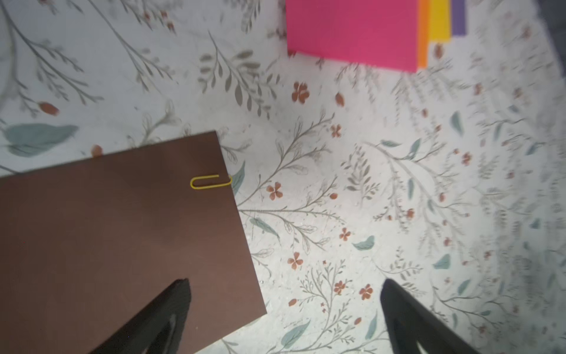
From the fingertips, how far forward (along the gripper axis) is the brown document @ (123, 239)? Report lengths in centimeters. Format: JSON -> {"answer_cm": 3.8}
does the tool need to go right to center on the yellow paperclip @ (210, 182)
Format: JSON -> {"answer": false}
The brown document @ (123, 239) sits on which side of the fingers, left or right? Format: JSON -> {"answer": "left"}
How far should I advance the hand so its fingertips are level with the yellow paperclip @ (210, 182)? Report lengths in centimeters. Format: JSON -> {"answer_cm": 6.8}
